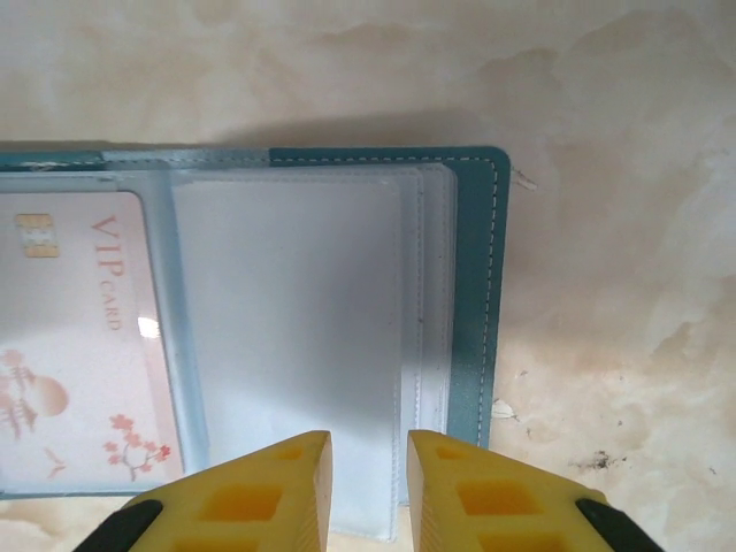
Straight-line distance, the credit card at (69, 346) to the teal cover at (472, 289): 0.111 meters.
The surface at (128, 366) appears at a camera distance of 0.123 meters.
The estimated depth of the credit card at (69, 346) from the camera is 0.122 meters.
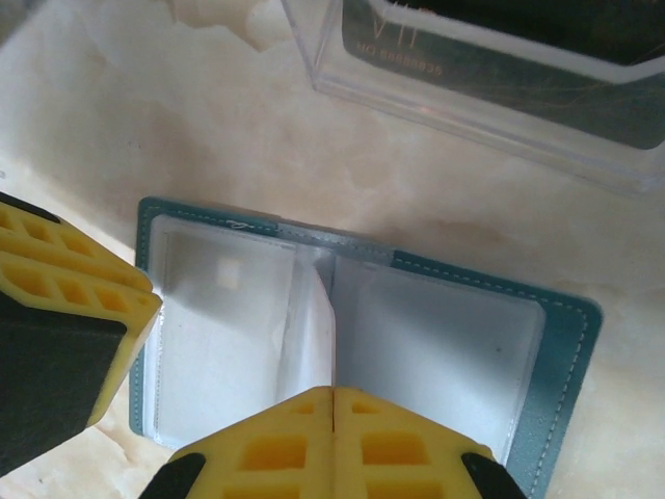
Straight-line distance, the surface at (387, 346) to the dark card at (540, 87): 0.091 meters.
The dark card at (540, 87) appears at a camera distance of 0.111 meters.
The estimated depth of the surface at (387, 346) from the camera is 0.140 meters.
